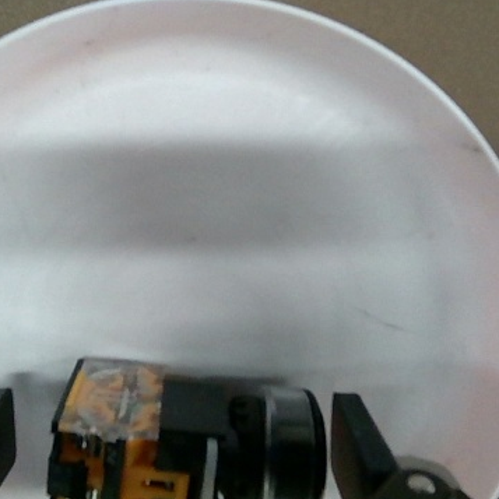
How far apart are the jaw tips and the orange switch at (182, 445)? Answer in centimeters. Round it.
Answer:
around 4cm
